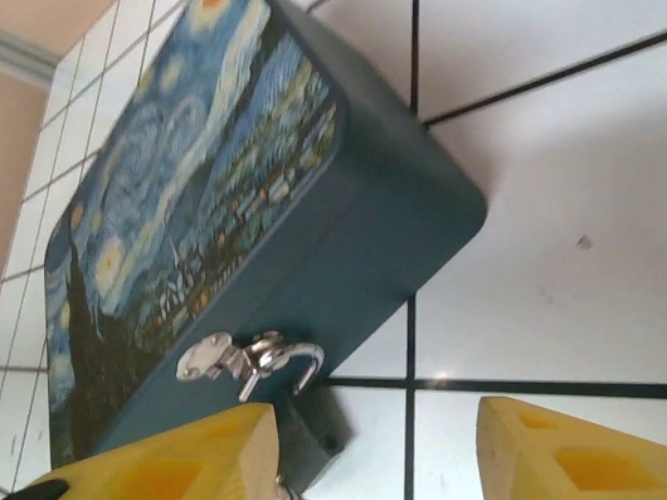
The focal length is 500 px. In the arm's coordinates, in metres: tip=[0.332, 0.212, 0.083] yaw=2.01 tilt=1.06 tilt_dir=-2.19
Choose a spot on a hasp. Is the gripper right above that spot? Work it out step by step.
Hasp: pixel (205, 355)
Where the gripper would land: (537, 432)
Error right in the image ≈ -0.070 m
Error up in the image ≈ 0.023 m
Image right, in the arm's axes = (cos(yaw), sin(yaw)) = (cos(2.01), sin(2.01)) = (-0.425, 0.905)
Image up, in the arm's axes = (-sin(yaw), cos(yaw)) = (-0.905, -0.425)
Move = error right × image right + error up × image up = -0.070 × (-0.425, 0.905) + 0.023 × (-0.905, -0.425) = (0.009, -0.073) m
New position = tip + move = (0.332, 0.212) + (0.009, -0.073) = (0.341, 0.139) m
Length of the move = √(0.009² + (-0.073)²) = 0.074 m
Lined up (within 0.02 m)? 0.074 ≥ 0.02, so no
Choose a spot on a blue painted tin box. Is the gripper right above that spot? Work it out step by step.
Blue painted tin box: pixel (189, 205)
Where the gripper would land: (537, 432)
Error right in the image ≈ -0.065 m
Error up in the image ≈ 0.066 m
Image right, in the arm's axes = (cos(yaw), sin(yaw)) = (cos(2.01), sin(2.01)) = (-0.425, 0.905)
Image up, in the arm's axes = (-sin(yaw), cos(yaw)) = (-0.905, -0.425)
Move = error right × image right + error up × image up = -0.065 × (-0.425, 0.905) + 0.066 × (-0.905, -0.425) = (-0.032, -0.087) m
New position = tip + move = (0.332, 0.212) + (-0.032, -0.087) = (0.300, 0.125) m
Length of the move = √((-0.032)² + (-0.087)²) = 0.093 m
Lined up (within 0.02 m)? 0.093 ≥ 0.02, so no
